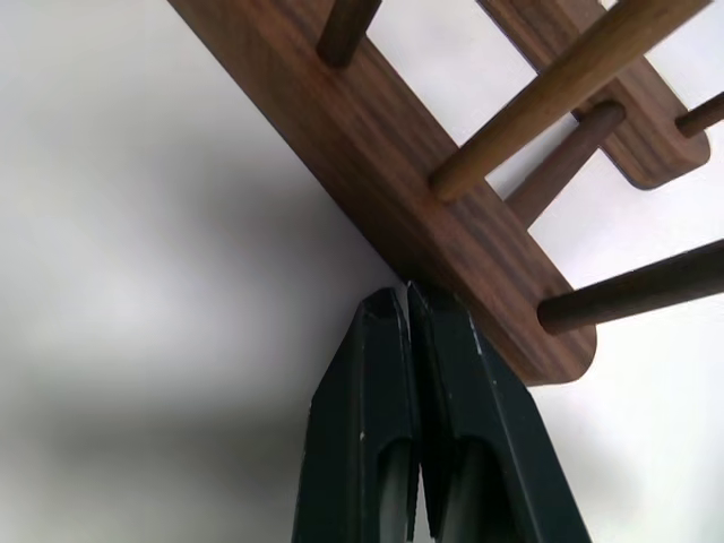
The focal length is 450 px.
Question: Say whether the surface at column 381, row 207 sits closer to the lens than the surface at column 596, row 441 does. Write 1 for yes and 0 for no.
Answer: 1

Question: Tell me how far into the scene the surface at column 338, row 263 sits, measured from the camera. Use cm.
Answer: The z-distance from the camera to the surface at column 338, row 263 is 10.5 cm.

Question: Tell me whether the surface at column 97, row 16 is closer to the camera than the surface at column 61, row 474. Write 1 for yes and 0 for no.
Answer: 0

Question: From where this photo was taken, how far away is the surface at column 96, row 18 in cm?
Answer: The distance from the camera to the surface at column 96, row 18 is 10.0 cm.

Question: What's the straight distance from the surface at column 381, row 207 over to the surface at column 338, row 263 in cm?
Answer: The vector from the surface at column 381, row 207 to the surface at column 338, row 263 has a length of 1.8 cm.

